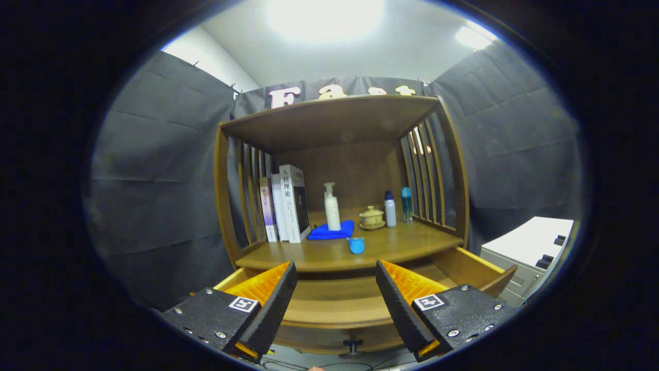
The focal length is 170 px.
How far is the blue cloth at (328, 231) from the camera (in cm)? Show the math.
True size ≈ 14.4 cm
Edges: (309, 235), (353, 227)
Size in pixels = √((353 − 309)² + (235 − 227)²) = 45 px
Distance from the camera = focal length × true size / size in pixels = 170 × 14.4 / 45 = 54.4 cm
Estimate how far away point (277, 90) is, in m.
1.149
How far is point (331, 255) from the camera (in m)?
0.352
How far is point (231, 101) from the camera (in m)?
1.069
